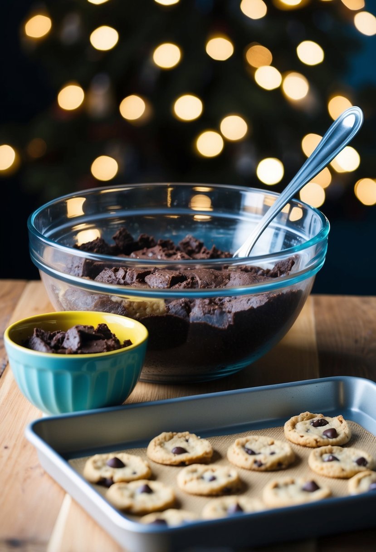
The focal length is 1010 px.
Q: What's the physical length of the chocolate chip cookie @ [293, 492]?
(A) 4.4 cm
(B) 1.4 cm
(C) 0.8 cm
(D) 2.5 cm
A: (A)
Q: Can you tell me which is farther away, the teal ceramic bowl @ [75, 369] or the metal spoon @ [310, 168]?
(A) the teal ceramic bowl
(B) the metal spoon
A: (B)
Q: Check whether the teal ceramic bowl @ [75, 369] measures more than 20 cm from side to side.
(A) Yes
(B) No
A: (B)
